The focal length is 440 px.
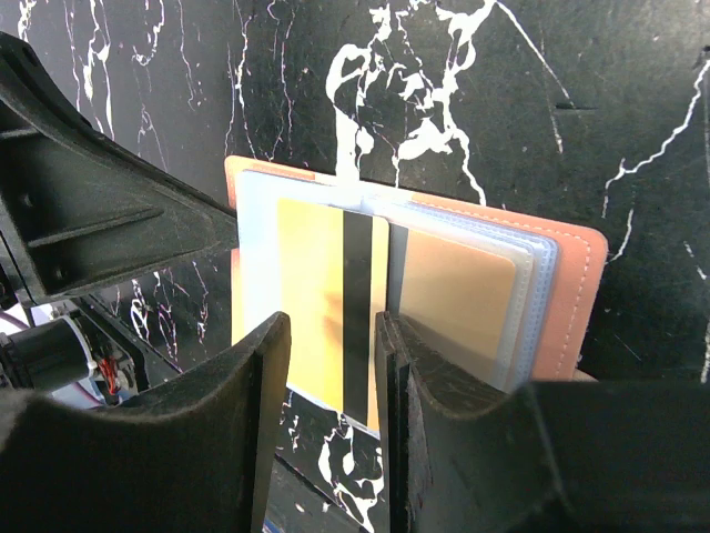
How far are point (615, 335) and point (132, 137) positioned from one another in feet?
0.868

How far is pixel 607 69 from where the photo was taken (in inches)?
3.93

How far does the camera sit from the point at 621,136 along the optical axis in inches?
4.01

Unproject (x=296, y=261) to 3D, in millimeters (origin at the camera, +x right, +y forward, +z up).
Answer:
(-24, 175, 4)

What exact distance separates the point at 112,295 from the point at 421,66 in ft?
1.077

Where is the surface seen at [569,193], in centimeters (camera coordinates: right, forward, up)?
(5.6, 11.3, 2.0)

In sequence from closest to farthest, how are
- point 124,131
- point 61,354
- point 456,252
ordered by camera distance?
point 456,252 → point 124,131 → point 61,354

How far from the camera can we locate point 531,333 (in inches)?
4.79

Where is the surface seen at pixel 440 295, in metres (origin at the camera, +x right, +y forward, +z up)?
(0.027, 0.136, -0.008)

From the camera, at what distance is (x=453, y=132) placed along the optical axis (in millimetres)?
128

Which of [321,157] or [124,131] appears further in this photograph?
[124,131]

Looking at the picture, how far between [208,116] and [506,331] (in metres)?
0.163

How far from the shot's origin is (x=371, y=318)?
0.160m

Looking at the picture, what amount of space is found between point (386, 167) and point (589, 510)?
12.8cm

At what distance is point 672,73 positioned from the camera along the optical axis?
9.3 centimetres

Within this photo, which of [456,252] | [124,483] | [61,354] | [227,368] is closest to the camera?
[124,483]

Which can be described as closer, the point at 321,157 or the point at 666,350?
the point at 666,350

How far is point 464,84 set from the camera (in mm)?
122

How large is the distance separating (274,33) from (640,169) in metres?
0.132

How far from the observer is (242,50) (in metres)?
0.175

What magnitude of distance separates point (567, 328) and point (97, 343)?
0.417 metres

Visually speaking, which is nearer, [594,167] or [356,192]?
[594,167]

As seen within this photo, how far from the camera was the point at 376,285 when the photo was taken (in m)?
0.153
